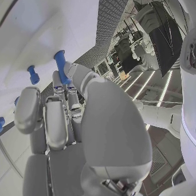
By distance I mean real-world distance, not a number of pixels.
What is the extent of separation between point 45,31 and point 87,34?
83mm

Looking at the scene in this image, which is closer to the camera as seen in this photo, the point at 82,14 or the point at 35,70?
the point at 82,14

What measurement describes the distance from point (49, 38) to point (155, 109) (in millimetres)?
475

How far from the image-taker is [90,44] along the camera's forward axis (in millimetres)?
169

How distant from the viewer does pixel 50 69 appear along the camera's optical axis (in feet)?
0.42

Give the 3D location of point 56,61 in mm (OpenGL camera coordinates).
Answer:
(-64, 46, -103)

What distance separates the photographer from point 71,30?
83mm

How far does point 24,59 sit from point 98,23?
13.6 centimetres

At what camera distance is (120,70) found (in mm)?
3099

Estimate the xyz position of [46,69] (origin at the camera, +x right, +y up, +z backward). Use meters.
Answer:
(-0.093, 0.042, -0.117)

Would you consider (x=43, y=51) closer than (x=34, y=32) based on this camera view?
No

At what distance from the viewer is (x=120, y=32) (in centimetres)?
170.7

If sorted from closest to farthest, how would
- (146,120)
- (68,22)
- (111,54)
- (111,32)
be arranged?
1. (68,22)
2. (111,32)
3. (146,120)
4. (111,54)

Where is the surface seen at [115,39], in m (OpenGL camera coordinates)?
(0.545, 1.360, -2.012)

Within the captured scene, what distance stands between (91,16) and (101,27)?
0.230ft

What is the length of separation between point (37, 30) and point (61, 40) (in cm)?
4.3

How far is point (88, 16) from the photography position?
0.264 feet

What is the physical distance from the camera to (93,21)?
3.78 inches

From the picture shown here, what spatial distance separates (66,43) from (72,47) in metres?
0.02

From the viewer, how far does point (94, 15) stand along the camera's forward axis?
3.36 inches

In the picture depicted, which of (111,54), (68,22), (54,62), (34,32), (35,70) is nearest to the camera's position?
(34,32)

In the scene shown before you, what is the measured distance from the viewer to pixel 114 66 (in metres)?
3.06
